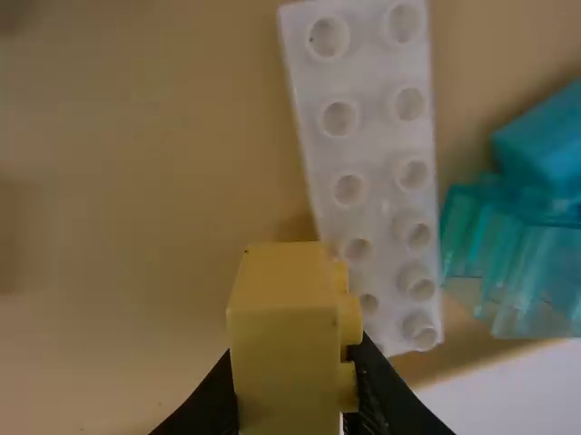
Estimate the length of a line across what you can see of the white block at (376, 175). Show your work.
Physical span: about 3.2 cm
Endpoints: (308, 181), (434, 171)
Span in the image = sqrt((434 - 308)^2 + (181 - 171)^2) = 126 px
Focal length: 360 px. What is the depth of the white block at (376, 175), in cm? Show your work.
Depth = focal length * physical span / span in the image = 360 * 3.2 / 126 = 9.1 cm
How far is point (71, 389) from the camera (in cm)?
10.4
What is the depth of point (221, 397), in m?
0.06
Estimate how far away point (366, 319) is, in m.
0.10
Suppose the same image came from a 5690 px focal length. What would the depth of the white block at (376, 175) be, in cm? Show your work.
Depth = focal length * physical span / span in the image = 5690 * 3.2 / 126 = 144.5 cm
